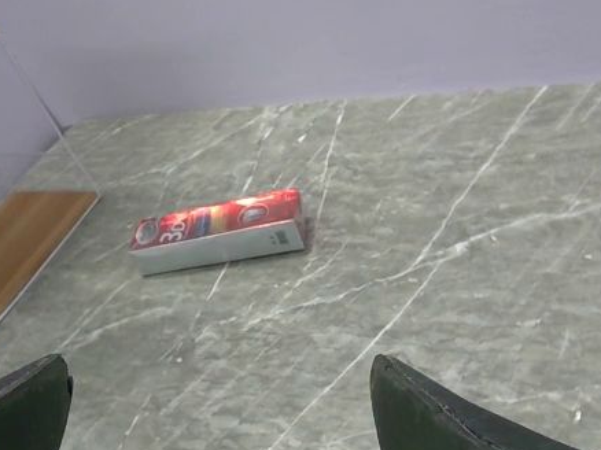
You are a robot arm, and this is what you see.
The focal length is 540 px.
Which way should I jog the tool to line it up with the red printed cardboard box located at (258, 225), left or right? right
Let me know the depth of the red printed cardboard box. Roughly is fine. 55cm
